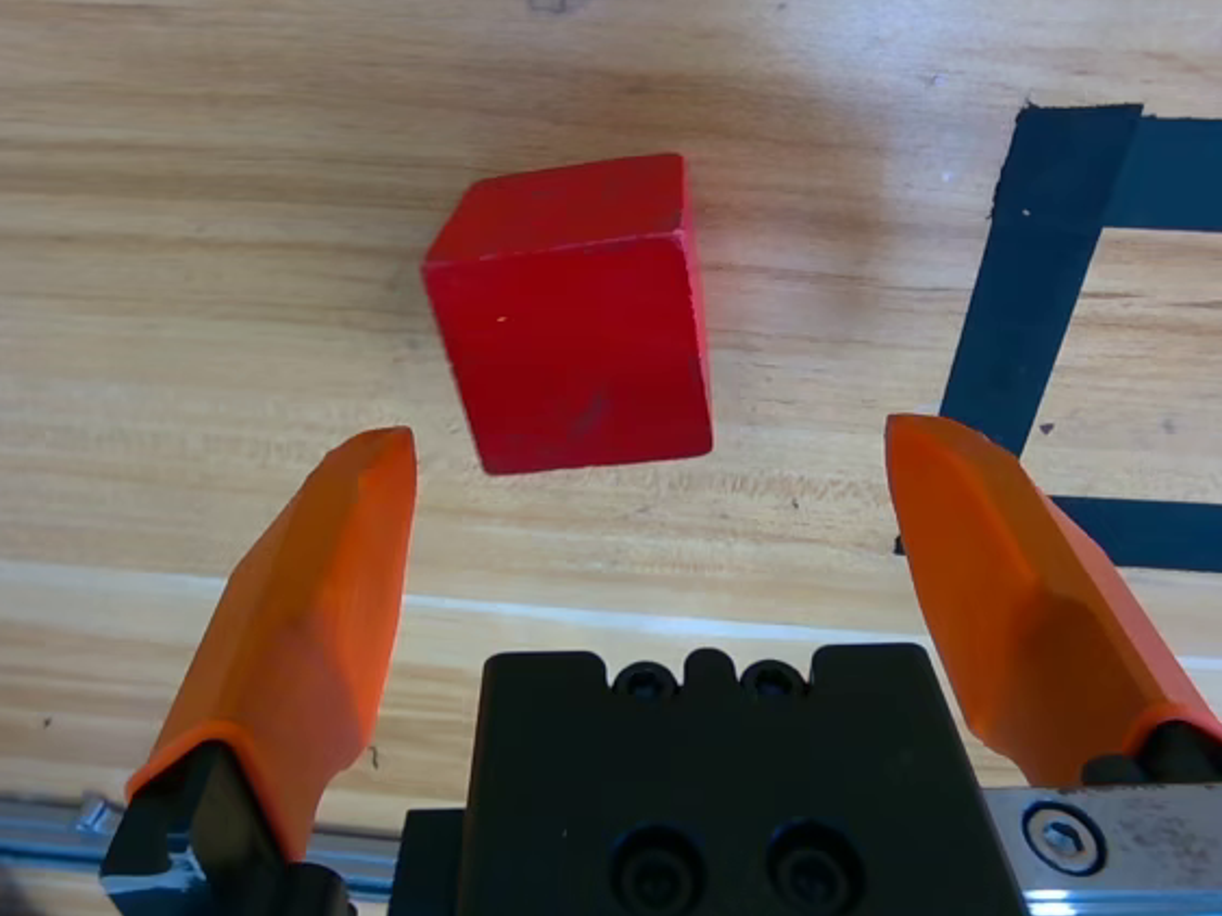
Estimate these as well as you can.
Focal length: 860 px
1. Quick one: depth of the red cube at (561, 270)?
around 4.9 inches
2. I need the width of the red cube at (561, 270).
around 1.6 inches
